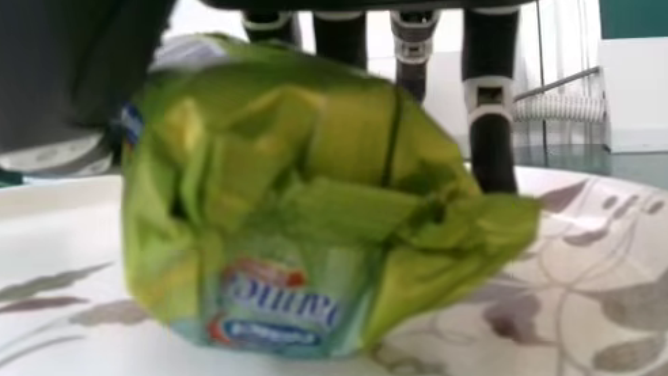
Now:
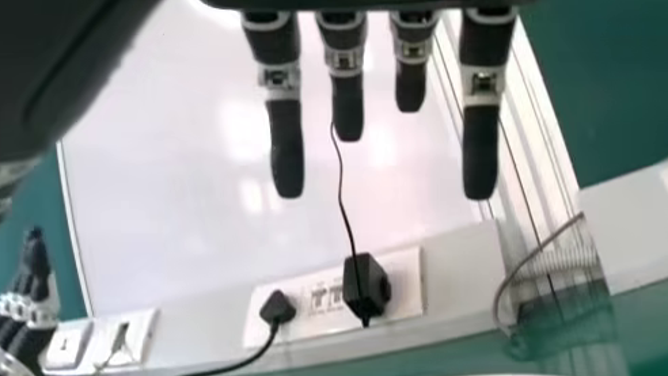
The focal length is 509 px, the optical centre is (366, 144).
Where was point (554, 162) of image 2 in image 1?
[581, 6]
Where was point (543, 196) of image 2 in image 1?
[560, 39]
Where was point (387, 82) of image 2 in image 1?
out of view
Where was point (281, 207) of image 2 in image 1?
out of view
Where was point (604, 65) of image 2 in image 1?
out of view
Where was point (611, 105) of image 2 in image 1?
out of view
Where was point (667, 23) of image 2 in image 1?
out of view
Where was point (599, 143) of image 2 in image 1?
out of view
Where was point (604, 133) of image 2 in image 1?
out of view
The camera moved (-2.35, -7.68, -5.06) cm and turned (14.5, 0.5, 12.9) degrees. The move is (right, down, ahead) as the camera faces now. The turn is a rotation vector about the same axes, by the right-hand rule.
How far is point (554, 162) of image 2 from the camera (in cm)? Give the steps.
In image 1: (581, 6)
Lens distortion: too large to triangulate
Depth ~ 54.0 cm
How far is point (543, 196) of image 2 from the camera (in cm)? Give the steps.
In image 1: (560, 39)
Lens distortion: too large to triangulate
Depth ~ 54.1 cm
